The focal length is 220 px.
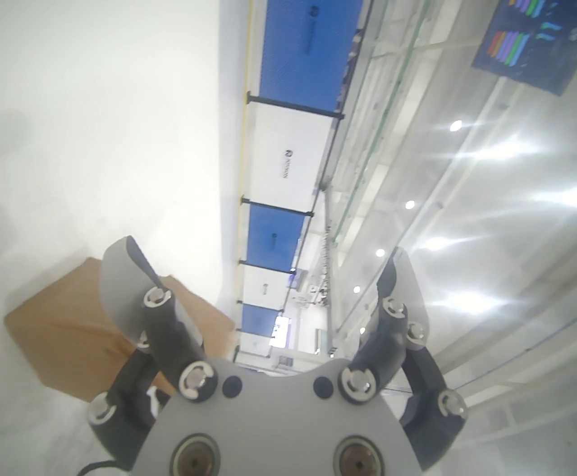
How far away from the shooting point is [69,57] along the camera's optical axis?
0.133 metres

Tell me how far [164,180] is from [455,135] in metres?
5.276

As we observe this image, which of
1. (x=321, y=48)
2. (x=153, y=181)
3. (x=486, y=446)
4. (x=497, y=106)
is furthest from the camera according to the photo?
(x=486, y=446)

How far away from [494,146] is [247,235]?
4.587 m

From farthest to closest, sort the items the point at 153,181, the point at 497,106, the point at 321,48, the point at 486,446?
1. the point at 486,446
2. the point at 497,106
3. the point at 321,48
4. the point at 153,181

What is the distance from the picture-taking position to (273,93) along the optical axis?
2.569 metres

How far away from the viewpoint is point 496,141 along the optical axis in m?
3.404

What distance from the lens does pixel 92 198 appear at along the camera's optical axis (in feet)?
0.610

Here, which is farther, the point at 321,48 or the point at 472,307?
the point at 472,307

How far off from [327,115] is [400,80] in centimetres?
299.3

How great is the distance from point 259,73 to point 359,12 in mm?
1189

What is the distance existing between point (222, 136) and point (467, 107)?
428.8 cm

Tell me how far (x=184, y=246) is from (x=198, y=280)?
143mm

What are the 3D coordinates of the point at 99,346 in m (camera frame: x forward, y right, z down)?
(0.130, -0.115, 0.069)

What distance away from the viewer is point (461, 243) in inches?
172.30

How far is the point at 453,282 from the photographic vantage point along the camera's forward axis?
15.554ft

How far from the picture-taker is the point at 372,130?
5237 mm

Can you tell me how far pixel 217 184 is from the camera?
49.4 cm

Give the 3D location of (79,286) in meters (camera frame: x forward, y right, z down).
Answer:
(0.163, -0.159, 0.038)

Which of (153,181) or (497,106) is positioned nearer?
(153,181)

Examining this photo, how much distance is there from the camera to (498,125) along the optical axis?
3230 millimetres

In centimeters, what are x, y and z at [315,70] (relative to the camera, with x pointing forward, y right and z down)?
(233.3, 39.1, -185.5)
